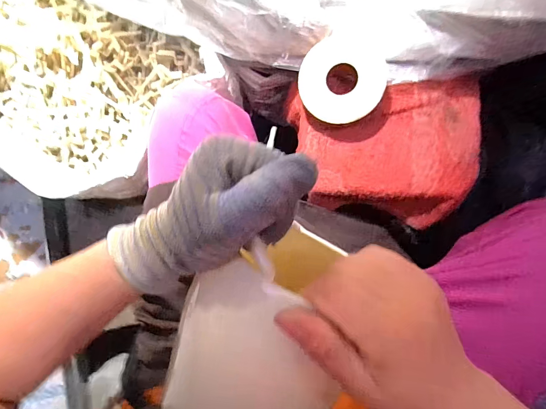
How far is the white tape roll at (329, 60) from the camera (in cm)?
41.1
